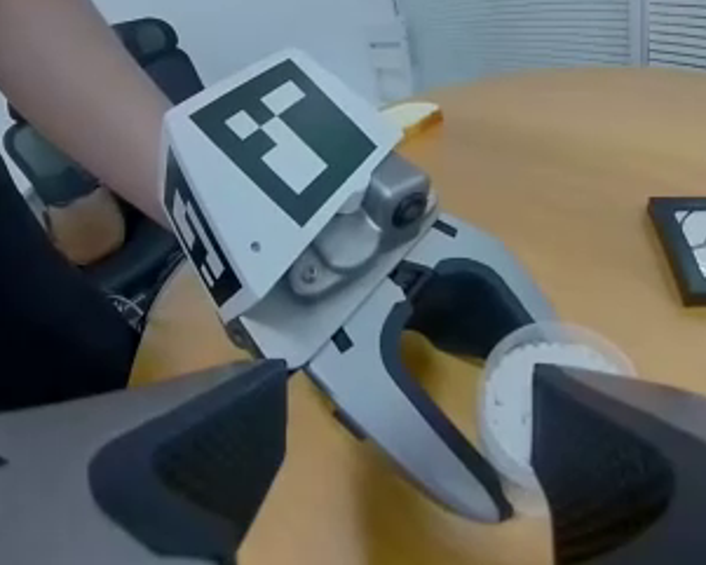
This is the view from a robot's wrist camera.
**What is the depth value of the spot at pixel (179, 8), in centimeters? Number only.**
107.8

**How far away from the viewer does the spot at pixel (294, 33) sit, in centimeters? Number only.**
128.3

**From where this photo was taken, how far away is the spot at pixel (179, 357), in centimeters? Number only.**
30.0

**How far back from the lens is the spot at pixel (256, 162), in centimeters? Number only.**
11.2

